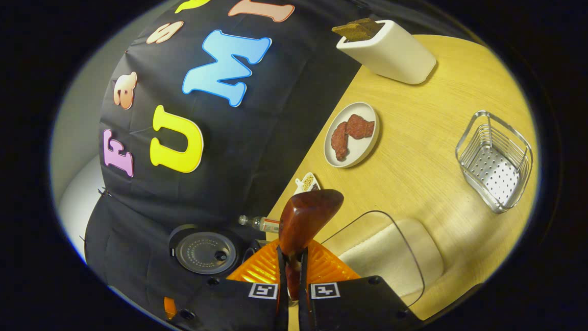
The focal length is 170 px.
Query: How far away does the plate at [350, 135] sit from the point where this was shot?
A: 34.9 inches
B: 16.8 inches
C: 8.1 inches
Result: B
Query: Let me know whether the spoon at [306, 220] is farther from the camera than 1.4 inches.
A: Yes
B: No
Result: A
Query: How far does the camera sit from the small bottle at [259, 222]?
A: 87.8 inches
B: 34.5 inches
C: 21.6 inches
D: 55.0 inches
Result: C
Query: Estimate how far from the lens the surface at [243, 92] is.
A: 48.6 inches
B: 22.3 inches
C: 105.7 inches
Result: B
